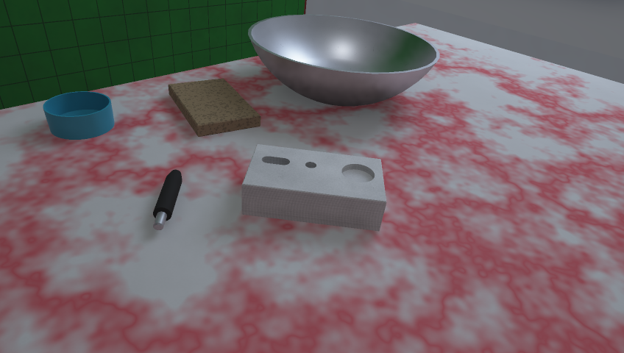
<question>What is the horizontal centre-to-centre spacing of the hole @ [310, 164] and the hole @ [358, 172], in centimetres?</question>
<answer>3.0 centimetres</answer>
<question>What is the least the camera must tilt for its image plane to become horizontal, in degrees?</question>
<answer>56 degrees</answer>
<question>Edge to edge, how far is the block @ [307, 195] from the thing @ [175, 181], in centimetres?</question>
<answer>3.9 centimetres</answer>
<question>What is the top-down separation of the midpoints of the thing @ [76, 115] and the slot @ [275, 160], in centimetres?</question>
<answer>16.2 centimetres</answer>
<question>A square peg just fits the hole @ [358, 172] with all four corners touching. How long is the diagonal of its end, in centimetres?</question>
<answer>2.1 centimetres</answer>
